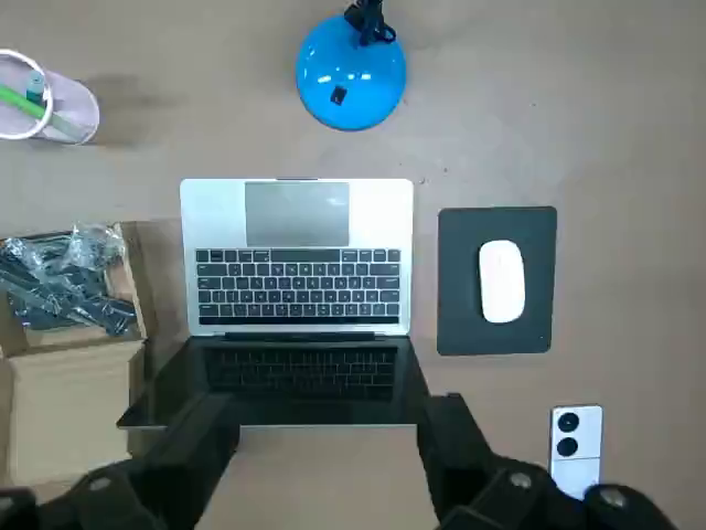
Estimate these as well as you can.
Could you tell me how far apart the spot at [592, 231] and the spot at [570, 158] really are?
Approx. 10.5 centimeters
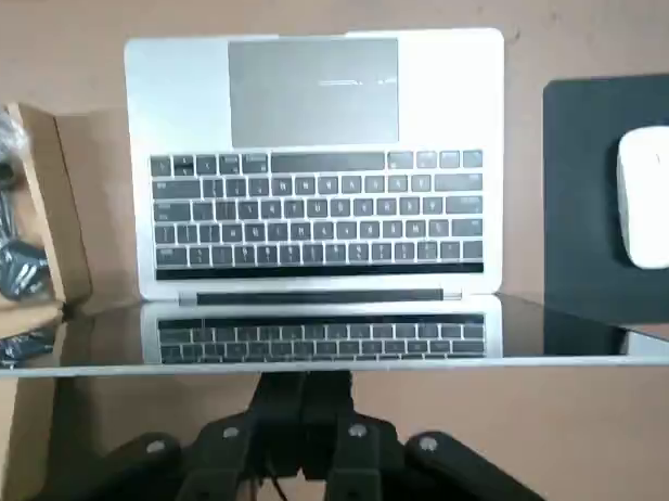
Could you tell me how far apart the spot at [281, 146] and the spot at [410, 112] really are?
Approx. 10.9 centimeters
